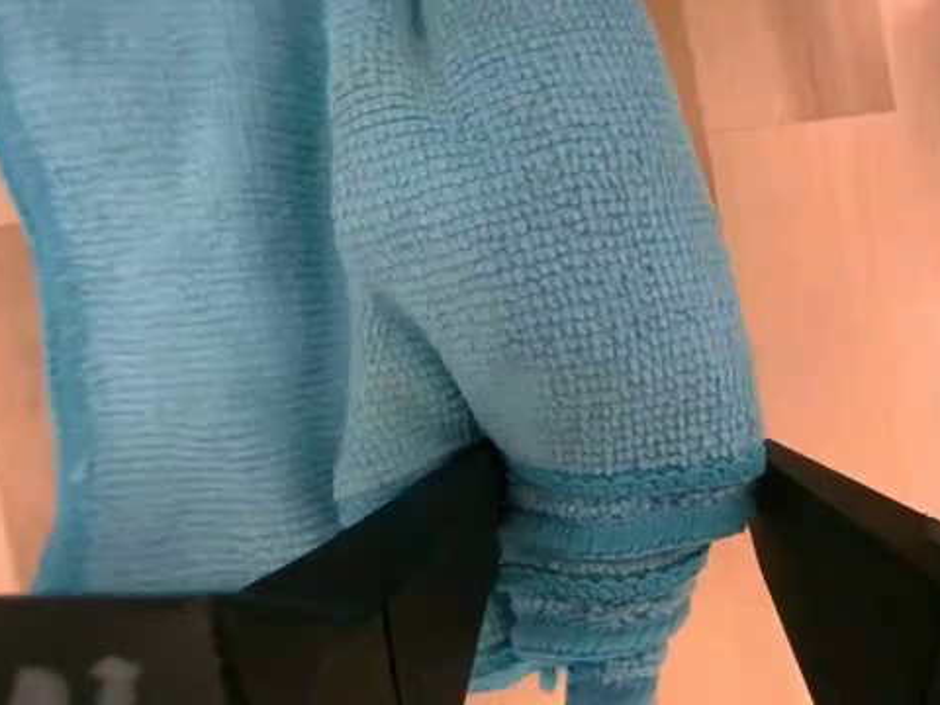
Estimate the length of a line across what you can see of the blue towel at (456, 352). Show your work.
Physical size ≈ 11.1 cm
Opposite edges: (47, 352), (749, 352)
Apparent size = 749 - 47 = 702 px
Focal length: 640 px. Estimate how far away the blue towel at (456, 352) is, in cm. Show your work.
Depth = focal length · physical size / apparent size = 640 · 11.1 / 702 = 10.1 cm
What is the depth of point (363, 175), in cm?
9.3
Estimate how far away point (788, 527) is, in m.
0.087
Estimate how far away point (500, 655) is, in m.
0.105
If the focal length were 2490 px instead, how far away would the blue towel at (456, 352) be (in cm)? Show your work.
Depth = focal length · physical size / apparent size = 2490 · 11.1 / 702 = 39.4 cm
